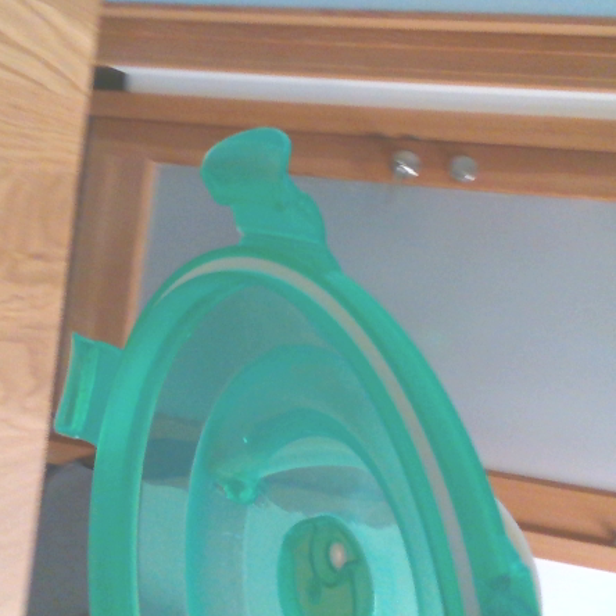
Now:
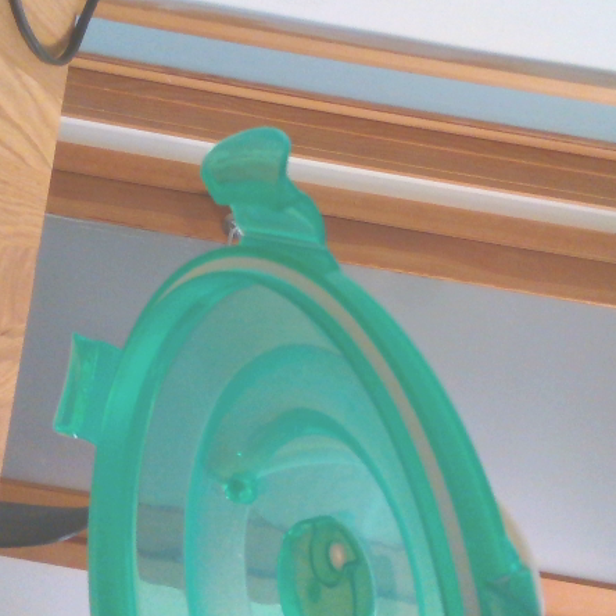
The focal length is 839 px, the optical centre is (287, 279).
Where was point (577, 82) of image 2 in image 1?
out of view
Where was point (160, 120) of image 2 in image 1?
[320, 64]
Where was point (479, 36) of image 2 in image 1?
out of view
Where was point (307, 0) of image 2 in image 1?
out of view
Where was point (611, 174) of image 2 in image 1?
out of view
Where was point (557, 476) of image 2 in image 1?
out of view
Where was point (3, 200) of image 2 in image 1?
[15, 125]
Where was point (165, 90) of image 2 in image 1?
[326, 33]
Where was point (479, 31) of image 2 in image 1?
out of view
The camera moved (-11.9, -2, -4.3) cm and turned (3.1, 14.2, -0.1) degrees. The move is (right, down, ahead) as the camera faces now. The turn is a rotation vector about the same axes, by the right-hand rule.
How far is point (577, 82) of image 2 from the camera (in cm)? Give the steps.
Match in image 1: out of view, so can't triangulate
Depth ≈ 88.1 cm
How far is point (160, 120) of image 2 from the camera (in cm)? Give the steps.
Match in image 1: (320, 64)
Lens distortion: small
Corrected for the turn = (320, 64) rotated by (-3.1, -14.2, 0.1) degrees = (111, 108)
Shift in x = 111 - 160 = -49 px
Pixels from centre = 111 - 287 = -176 px
Depth = (focal length × move right - pixels from centre × move ahead) / shift = (839 × (-11.9) - (-176) × (-4.3)) / (-49) = (-9984.1 - 756.8) / (-49) = -10740.9 / (-49) = 219.2 cm
